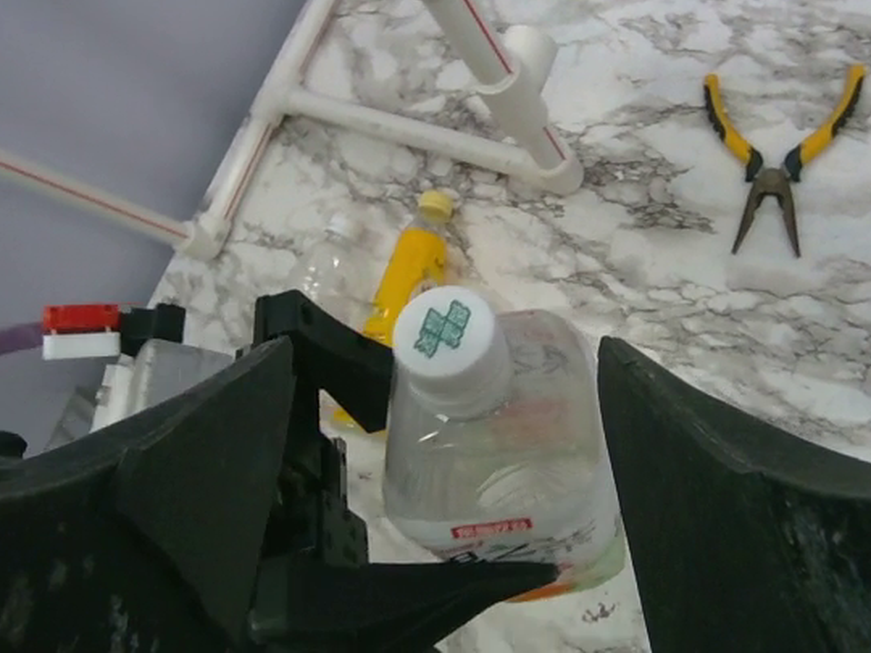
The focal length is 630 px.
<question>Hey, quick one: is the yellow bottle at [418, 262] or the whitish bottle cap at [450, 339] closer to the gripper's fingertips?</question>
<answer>the whitish bottle cap</answer>
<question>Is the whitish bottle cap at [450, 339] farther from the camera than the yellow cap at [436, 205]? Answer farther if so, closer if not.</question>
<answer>closer</answer>
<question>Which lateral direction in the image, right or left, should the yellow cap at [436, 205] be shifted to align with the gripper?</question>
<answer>right</answer>
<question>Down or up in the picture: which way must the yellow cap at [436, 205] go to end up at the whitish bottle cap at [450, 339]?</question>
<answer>down</answer>
